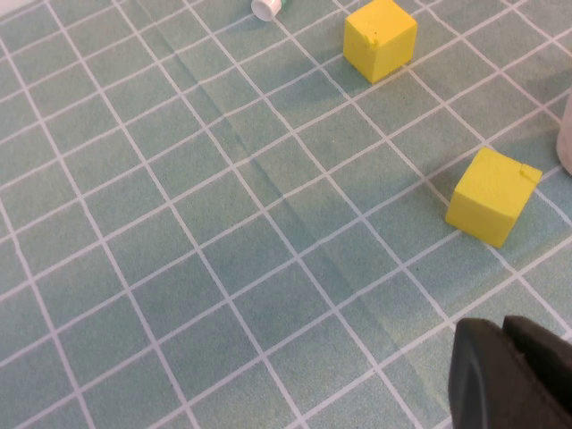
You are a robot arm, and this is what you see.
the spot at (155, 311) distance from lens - 317 mm.
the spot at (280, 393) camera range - 288 mm.
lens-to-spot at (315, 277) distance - 317 mm.
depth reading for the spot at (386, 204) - 336 mm.
